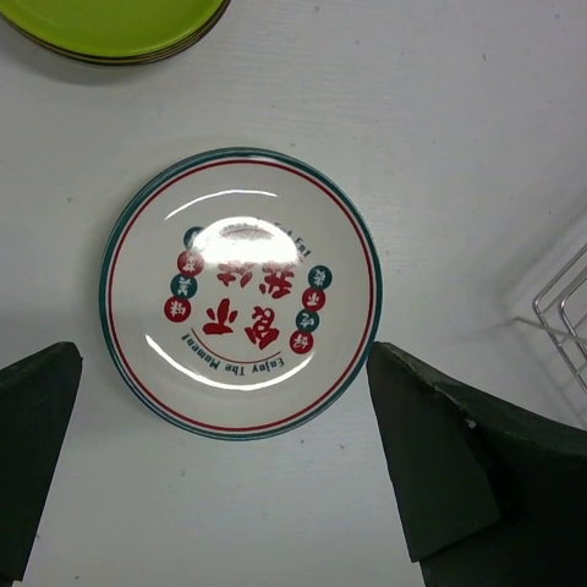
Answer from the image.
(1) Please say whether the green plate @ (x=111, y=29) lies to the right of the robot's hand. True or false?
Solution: False
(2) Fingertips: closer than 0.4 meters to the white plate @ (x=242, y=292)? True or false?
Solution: True
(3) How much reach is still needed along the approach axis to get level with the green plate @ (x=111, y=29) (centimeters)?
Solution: 19.4 centimeters
